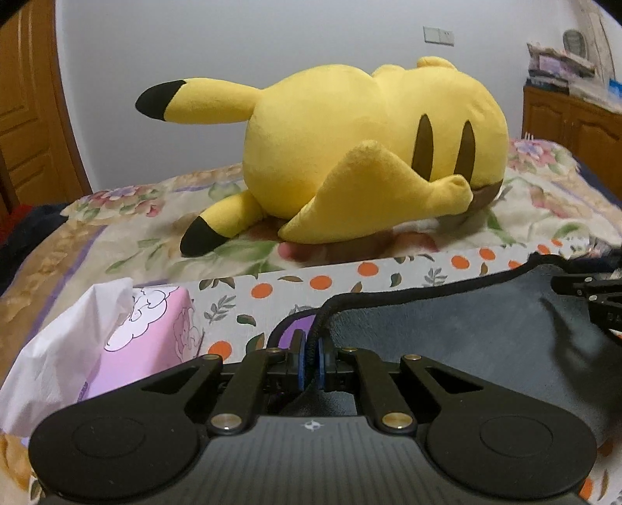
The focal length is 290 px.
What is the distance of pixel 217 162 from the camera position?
133.6 centimetres

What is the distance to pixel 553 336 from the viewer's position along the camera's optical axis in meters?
0.175

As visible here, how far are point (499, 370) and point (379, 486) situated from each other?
6.84 inches

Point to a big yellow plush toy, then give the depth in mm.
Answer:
(361, 155), 232 mm

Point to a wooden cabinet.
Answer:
[571,121]

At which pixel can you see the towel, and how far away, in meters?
(485, 334), 0.192 meters

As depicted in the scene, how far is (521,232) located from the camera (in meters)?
0.351

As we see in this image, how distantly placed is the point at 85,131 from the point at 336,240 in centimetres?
166.8

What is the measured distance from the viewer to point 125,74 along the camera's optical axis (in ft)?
3.151

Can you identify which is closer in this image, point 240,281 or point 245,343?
point 245,343

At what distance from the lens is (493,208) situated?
403 millimetres

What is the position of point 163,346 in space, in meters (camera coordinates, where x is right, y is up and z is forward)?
(-0.095, -0.049, 0.161)

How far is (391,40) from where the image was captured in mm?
1018

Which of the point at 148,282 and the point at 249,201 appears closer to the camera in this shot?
the point at 148,282

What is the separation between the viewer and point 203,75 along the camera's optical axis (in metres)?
1.057

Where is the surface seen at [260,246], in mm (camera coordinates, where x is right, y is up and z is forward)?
(-68, 30, 366)

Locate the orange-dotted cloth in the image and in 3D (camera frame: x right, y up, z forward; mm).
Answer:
(349,276), at (35, -7, 281)

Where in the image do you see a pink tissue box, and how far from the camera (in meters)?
[128, 350], 0.148 meters

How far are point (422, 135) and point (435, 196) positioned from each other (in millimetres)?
89

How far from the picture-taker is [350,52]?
41.66 inches

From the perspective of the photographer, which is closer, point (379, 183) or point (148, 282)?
point (379, 183)

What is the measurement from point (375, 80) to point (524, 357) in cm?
36.7
